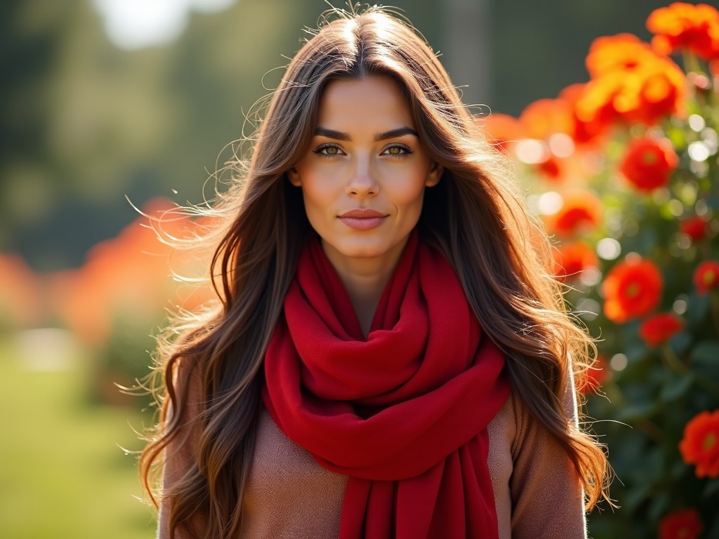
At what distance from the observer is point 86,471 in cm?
624

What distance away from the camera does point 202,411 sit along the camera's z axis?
246 cm

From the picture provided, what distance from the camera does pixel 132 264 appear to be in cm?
901

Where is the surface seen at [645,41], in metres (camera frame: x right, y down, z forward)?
(6.11, -4.86, 19.02)

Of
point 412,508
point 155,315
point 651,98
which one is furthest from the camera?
point 155,315

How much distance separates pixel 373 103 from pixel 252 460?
1002mm

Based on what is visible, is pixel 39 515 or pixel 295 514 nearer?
pixel 295 514

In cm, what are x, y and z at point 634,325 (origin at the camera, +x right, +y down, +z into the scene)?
(109, 22, 353)

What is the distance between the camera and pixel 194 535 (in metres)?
2.49

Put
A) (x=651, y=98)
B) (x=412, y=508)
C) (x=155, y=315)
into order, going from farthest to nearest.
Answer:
(x=155, y=315) → (x=651, y=98) → (x=412, y=508)

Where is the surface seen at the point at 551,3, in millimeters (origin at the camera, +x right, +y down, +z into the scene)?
(4999, -6919, 23188)

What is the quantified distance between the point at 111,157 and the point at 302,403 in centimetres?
2194

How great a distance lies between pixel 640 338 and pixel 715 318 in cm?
29

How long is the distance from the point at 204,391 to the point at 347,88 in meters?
0.93

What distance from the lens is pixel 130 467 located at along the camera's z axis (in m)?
6.39

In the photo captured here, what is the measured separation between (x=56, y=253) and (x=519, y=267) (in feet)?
68.5

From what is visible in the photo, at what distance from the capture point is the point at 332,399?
92.8 inches

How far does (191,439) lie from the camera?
2488 millimetres

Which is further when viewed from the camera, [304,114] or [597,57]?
[597,57]

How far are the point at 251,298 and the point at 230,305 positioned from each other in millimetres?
80

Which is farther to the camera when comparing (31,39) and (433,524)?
(31,39)

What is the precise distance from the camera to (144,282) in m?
8.36

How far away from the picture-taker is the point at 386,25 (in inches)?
99.1
